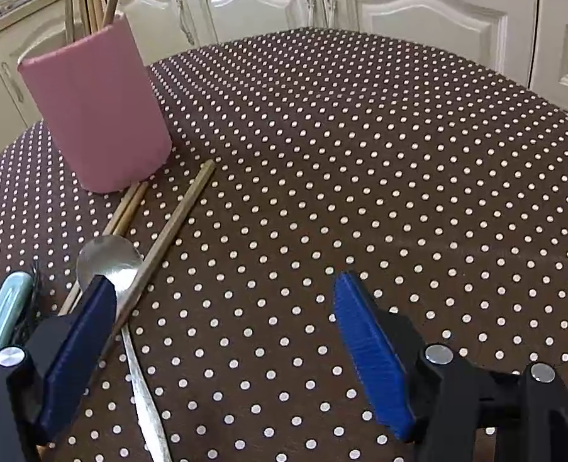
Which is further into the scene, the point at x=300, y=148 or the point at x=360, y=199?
point at x=300, y=148
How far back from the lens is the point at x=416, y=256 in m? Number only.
0.223
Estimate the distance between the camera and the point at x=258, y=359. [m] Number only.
0.195
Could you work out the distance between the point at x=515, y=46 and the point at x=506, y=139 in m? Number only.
0.410
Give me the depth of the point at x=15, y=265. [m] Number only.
0.256
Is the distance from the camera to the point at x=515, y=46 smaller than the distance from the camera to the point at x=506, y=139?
no
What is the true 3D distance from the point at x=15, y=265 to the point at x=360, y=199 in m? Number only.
0.271
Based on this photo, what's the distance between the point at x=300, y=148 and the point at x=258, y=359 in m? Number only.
0.177
